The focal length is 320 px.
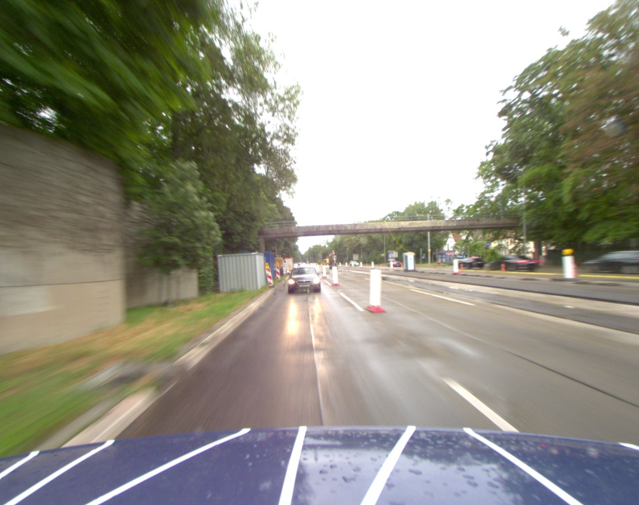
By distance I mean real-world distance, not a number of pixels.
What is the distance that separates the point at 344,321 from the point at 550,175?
30763mm

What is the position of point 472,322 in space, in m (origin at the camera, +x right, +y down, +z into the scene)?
(4.15, 1.93, 8.93)

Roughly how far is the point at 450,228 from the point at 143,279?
32.9 meters

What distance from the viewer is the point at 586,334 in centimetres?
741

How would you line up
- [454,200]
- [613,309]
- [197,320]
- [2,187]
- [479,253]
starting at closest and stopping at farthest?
[2,187] → [197,320] → [613,309] → [454,200] → [479,253]

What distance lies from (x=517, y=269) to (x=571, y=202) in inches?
319

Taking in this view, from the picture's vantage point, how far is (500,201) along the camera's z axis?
45939 millimetres

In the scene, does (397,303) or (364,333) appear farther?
(397,303)

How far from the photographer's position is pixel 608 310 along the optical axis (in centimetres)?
1012

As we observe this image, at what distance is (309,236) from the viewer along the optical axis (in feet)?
121

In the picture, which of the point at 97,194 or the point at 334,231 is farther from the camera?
the point at 334,231

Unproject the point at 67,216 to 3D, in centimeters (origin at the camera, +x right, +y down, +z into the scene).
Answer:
(-533, -77, 655)

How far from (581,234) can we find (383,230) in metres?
17.9

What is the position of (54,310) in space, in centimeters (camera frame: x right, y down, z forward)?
(-543, 118, 624)

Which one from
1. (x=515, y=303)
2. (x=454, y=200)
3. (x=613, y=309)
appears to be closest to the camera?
(x=613, y=309)

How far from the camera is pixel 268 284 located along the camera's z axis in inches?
791

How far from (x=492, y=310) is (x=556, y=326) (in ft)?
9.27

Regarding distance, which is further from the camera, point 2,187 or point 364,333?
point 364,333

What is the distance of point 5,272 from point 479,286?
20.1 metres

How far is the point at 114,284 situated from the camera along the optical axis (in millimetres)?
7904

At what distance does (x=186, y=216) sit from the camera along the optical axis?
41.4 ft

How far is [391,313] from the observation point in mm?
10973

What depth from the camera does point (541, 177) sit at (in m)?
31.7
